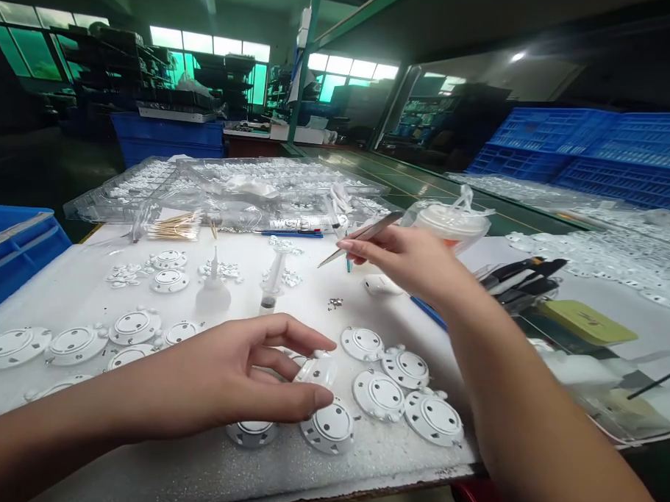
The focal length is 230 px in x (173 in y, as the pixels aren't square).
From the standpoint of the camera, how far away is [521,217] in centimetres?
108.9

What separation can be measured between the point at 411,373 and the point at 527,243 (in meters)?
0.53

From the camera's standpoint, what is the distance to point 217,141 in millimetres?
1404

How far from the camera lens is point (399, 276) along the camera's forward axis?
0.21 m

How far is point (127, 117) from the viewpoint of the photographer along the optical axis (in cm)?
111.3

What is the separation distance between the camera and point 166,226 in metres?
0.31

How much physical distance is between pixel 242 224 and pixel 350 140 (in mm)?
1942

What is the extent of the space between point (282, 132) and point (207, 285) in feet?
5.89

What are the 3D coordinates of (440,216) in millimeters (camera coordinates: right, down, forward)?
(131, -60, 352)

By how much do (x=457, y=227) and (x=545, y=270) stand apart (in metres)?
0.10

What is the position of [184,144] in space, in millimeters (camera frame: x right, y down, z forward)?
(-968, -921, 1313)

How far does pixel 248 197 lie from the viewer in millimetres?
430

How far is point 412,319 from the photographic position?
310 millimetres

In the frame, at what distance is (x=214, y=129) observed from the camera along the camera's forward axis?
1.33 meters

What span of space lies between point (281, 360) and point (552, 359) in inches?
9.76

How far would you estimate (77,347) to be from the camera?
0.457 ft

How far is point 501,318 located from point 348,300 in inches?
5.85

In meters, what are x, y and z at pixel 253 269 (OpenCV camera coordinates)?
(-0.113, 0.034, 0.302)
